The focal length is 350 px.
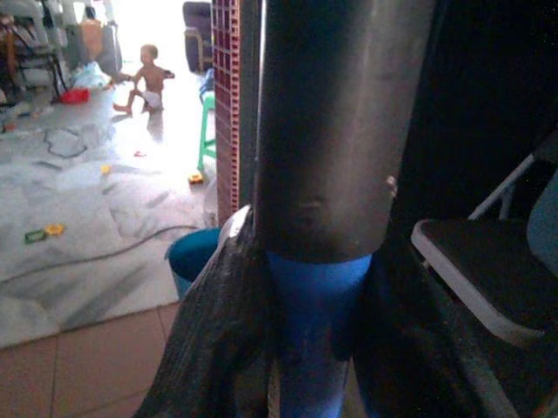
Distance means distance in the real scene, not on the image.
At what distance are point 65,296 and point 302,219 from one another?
130.9 cm

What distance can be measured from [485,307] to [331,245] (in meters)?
0.744

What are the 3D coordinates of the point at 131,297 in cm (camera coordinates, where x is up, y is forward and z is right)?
(-30.3, 114.1, -48.4)

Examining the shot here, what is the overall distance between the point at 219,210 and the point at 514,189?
0.884 metres

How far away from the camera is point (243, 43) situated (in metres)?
0.878

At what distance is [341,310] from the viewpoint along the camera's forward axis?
0.068 meters

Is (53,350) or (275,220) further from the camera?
(53,350)

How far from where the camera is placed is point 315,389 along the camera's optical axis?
79mm

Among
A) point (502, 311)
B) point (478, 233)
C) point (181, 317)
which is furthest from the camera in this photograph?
point (478, 233)

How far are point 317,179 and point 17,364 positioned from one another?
1.194 meters

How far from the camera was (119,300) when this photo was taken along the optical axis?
112.8 centimetres

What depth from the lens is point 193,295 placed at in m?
0.061

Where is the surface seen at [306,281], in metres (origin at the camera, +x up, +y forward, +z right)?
(-0.014, 0.065, 0.005)

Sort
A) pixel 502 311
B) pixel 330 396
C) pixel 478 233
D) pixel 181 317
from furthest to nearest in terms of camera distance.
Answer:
pixel 478 233
pixel 502 311
pixel 330 396
pixel 181 317

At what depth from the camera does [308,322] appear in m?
0.070

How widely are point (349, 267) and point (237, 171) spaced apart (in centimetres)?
100.4

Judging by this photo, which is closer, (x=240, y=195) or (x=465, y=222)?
(x=465, y=222)

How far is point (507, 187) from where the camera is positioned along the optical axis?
0.917 metres

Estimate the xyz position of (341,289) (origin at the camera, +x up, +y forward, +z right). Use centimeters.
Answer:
(-1.6, 6.5, 1.1)

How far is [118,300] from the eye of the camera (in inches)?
44.38

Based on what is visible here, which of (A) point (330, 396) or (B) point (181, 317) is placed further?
(A) point (330, 396)

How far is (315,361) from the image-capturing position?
0.248 feet

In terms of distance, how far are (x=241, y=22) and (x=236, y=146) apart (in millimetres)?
319
